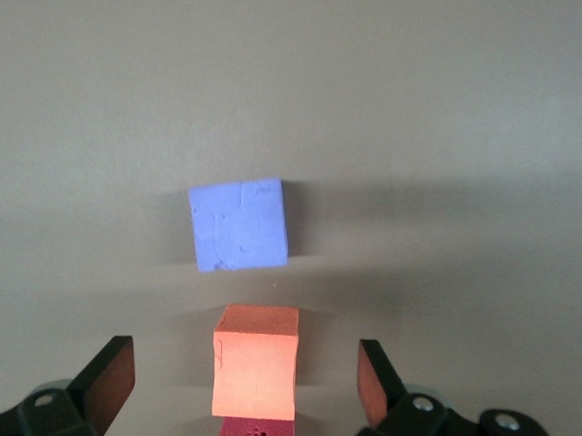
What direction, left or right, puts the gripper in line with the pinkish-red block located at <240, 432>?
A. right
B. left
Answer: B. left
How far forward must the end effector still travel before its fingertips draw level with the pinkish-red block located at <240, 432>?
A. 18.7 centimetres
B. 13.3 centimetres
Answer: B. 13.3 centimetres
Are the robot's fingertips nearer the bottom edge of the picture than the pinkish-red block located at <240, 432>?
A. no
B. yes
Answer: A. no
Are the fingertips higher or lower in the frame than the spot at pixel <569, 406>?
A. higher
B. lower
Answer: A. higher
